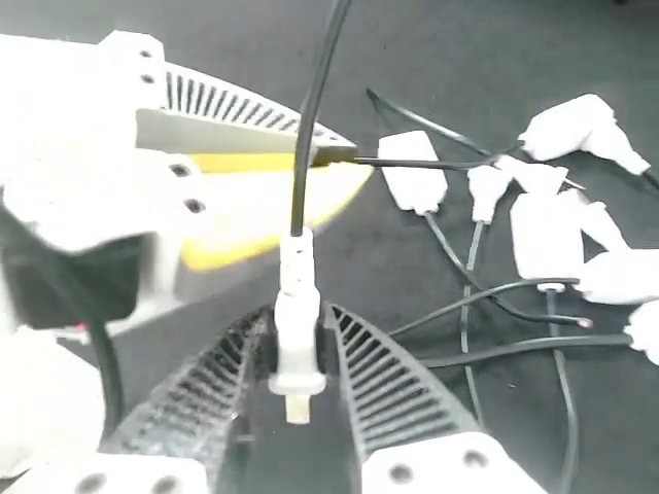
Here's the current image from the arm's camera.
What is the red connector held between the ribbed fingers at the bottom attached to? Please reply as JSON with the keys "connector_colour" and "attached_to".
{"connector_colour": "white, not red", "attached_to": "a black cable"}
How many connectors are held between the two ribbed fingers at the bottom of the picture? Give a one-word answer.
One
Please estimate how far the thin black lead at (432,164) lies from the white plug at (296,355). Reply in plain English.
~20.1 centimetres
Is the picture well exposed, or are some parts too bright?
Some parts are too bright, with the white areas on the left washed out so their detail is lost.
